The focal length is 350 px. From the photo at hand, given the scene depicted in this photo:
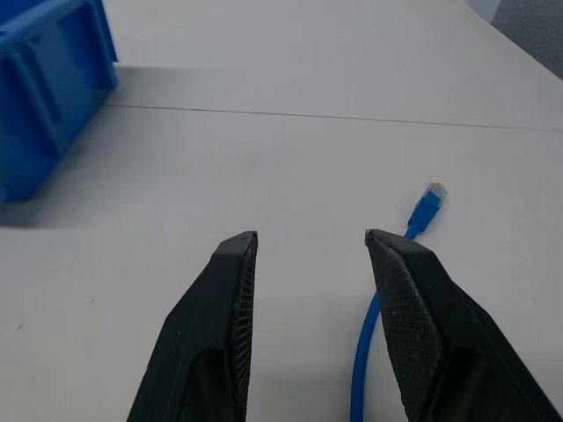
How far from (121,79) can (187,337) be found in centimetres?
30.4

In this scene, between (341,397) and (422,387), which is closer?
(422,387)

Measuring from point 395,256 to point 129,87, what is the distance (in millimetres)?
289

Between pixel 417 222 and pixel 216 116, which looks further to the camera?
pixel 216 116

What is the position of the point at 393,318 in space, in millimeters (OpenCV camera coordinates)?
(26, 24, 78)

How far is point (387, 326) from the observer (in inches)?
3.27

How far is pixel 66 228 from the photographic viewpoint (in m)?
0.19

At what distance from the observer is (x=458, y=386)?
60 millimetres

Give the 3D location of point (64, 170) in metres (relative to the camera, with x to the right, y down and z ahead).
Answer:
(-0.135, -0.025, 0.218)

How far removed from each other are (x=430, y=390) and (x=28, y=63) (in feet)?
0.76

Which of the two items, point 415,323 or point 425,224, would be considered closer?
point 415,323

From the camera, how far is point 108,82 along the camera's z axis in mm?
271

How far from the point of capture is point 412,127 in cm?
27.9

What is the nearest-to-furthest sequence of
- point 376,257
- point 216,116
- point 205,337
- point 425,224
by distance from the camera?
point 205,337
point 376,257
point 425,224
point 216,116

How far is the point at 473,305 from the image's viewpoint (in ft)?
0.21

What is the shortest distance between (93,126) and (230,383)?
0.25 meters

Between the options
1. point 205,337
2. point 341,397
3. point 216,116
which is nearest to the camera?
point 205,337

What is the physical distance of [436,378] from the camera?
60mm

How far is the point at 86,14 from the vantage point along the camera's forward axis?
0.24m

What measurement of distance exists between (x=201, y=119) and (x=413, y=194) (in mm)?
165

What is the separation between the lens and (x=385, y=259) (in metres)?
0.08

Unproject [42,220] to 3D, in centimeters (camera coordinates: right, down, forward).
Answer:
(-12.9, 0.5, 18.9)

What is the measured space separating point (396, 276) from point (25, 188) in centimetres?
20.7
